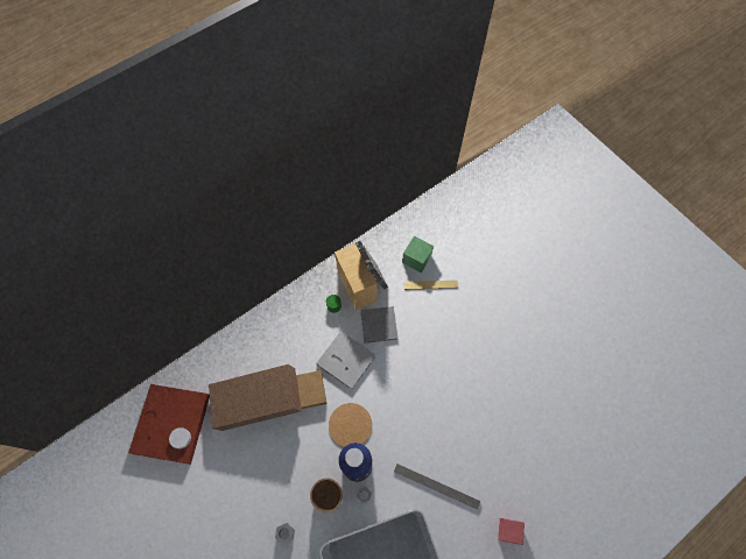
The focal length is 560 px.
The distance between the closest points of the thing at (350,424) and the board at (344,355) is 2.7 centimetres.
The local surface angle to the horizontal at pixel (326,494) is 0 degrees.
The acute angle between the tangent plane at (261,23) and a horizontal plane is 90 degrees.
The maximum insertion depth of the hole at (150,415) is 0.3 centimetres.
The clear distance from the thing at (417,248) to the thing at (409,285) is 2.2 centimetres.
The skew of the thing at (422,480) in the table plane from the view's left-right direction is 23 degrees.
